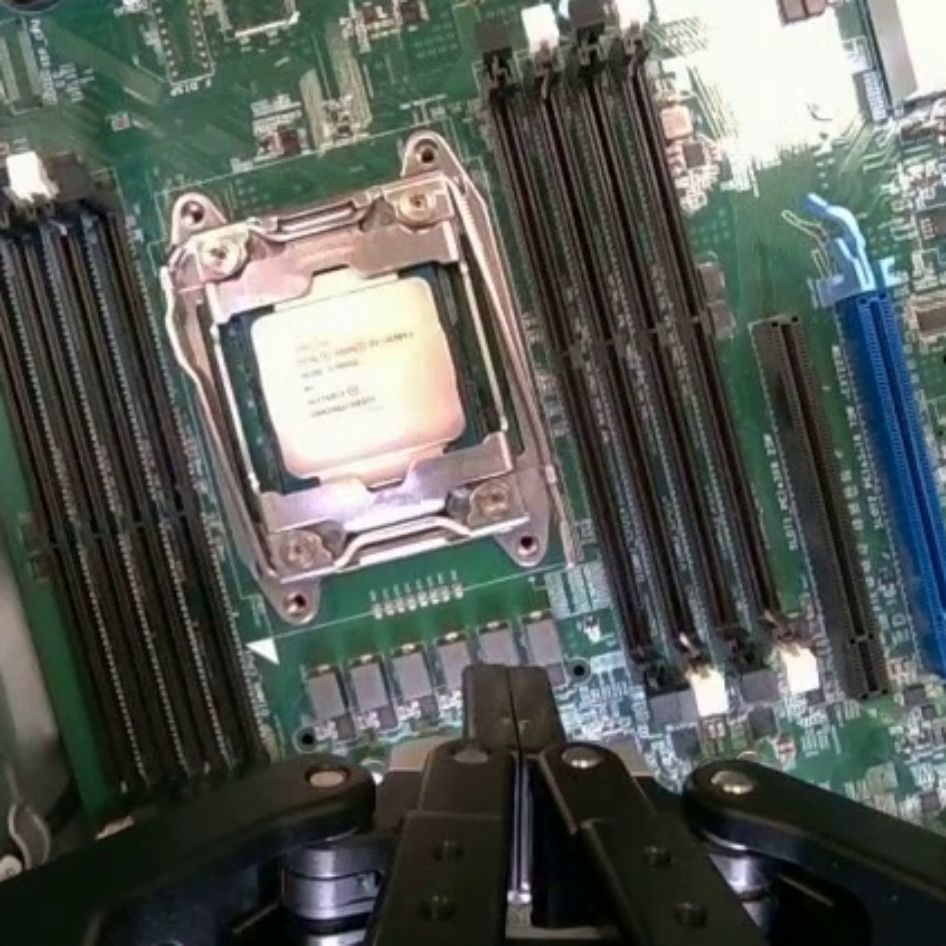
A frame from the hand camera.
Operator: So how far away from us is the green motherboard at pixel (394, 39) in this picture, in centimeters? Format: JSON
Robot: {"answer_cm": 20.4}
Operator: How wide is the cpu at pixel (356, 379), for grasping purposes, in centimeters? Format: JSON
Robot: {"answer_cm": 4.3}
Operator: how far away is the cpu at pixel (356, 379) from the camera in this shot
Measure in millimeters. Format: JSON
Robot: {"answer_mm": 198}
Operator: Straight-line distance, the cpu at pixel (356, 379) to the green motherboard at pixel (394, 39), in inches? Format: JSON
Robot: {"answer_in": 3.2}
